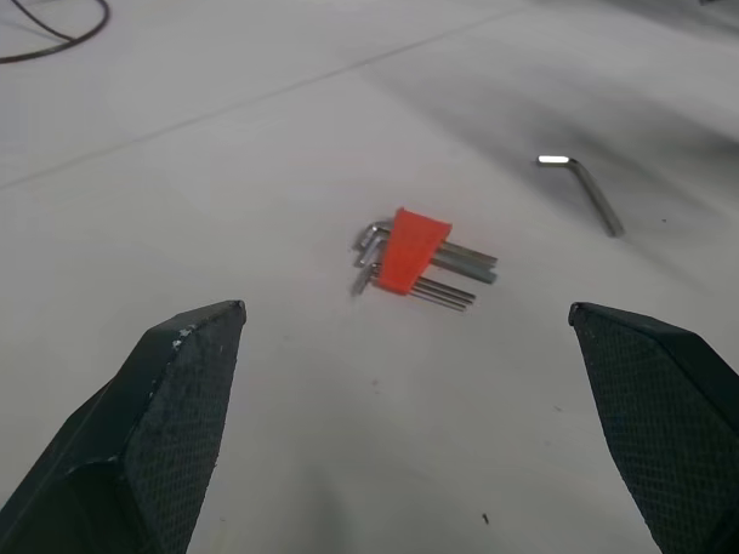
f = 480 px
The scene depth at the point at column 697, row 527 is 6.5 cm.
Of the point at column 604, row 244 and the point at column 164, row 544, the camera is farther from the point at column 604, row 244.
The image puts the point at column 314, row 486 at a depth of 14.2 cm.
Along the camera's viewing axis, the point at column 653, row 207 is 26.5 cm out.
Looking through the camera, the point at column 604, row 317 is about 9.1 cm away.
The point at column 215, row 457 is at a depth of 8.5 cm.
